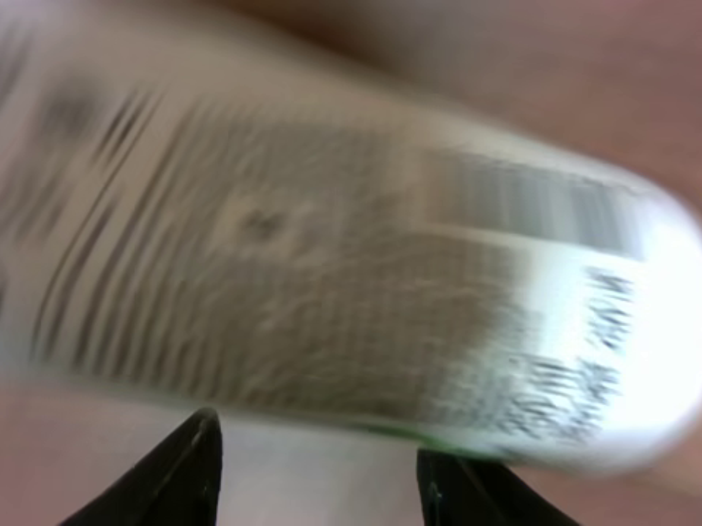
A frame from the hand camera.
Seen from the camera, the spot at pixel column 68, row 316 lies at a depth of 8 centimeters.
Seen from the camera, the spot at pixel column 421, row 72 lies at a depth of 9 centimeters.
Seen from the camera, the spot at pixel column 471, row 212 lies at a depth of 10 centimeters.
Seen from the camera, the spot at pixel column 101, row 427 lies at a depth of 12 centimeters.
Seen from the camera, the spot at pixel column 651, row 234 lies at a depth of 10 centimeters.
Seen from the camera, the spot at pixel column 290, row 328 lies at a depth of 9 centimeters.
